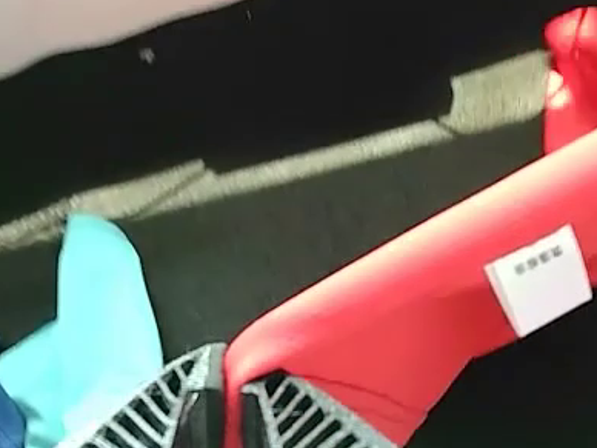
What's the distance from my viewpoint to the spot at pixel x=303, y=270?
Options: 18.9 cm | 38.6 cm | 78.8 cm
38.6 cm

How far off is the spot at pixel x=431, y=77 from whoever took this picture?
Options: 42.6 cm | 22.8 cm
42.6 cm

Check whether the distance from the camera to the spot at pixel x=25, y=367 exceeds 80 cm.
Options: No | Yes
No

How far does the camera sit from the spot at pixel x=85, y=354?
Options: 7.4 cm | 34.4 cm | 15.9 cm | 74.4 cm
34.4 cm

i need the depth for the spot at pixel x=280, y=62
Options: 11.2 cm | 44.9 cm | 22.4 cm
44.9 cm

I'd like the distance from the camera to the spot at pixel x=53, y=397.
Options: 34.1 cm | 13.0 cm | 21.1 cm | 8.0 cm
34.1 cm

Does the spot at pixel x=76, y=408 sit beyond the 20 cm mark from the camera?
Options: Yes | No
Yes

